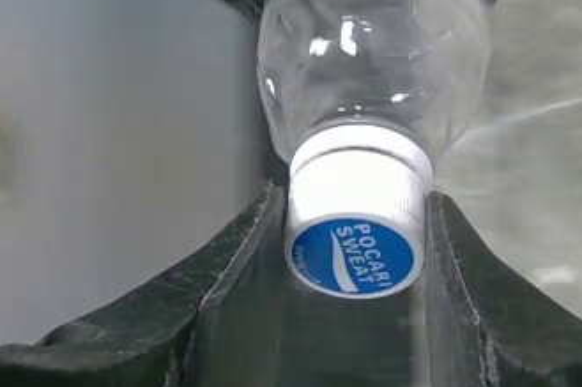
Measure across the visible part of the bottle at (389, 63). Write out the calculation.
True size ≈ 6.0 cm
Opposite edges: (260, 34), (479, 84)
Size in the image = √((479 − 260)² + (84 − 34)²) = 225 px
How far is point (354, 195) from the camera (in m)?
0.134
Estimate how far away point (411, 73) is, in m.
0.166
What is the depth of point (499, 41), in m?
0.386
